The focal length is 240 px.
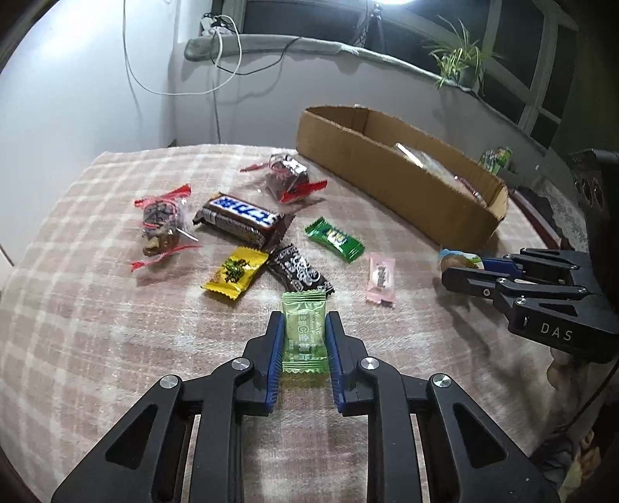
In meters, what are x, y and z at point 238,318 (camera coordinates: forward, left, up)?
(0.132, 0.039, -0.036)

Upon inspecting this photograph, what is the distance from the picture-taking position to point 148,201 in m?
0.16

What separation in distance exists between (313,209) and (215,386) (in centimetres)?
17.7

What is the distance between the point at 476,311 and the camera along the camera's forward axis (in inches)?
6.31

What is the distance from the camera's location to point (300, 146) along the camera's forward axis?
28.0 centimetres

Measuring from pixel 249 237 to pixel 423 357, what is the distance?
0.472 ft

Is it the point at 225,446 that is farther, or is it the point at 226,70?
the point at 226,70

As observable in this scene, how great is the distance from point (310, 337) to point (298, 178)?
13.8 cm

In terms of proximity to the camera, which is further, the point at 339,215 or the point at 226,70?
the point at 226,70

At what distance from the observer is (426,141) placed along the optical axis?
297mm

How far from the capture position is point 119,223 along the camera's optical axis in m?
0.17

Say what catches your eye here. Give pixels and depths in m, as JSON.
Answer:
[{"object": "chocolate bar", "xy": [242, 217], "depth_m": 0.166}]

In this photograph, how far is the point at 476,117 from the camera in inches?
22.48

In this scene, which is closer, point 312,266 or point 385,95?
point 312,266

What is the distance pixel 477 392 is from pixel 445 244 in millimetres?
139

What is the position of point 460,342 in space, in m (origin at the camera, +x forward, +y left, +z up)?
(0.139, -0.112, -0.062)

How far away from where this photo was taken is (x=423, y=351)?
133 mm

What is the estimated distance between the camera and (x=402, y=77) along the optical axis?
0.50 m
